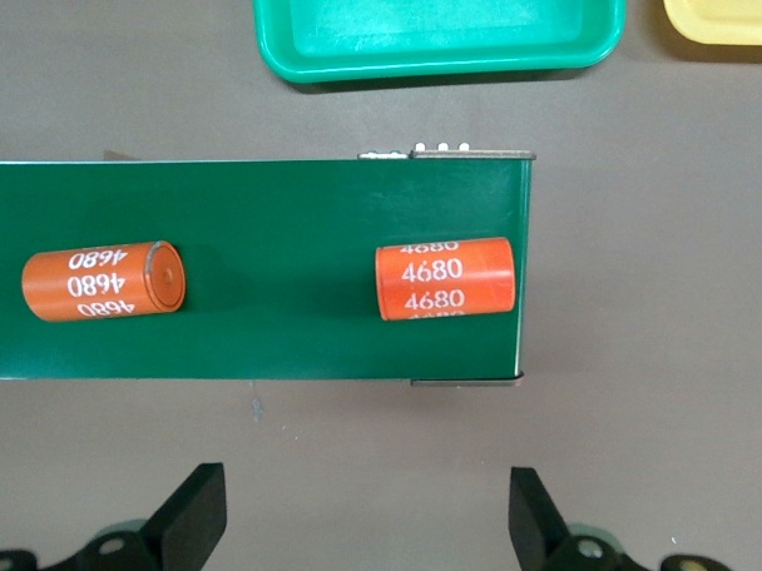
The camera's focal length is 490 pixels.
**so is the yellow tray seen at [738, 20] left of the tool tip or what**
No

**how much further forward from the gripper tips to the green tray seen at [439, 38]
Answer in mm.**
214 mm

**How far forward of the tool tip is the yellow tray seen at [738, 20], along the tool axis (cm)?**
19.8 cm

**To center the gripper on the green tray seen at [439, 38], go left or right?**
Right

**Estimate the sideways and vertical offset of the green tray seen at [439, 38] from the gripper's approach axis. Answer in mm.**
38 mm to the right, 229 mm up

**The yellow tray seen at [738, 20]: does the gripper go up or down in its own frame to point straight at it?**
Up

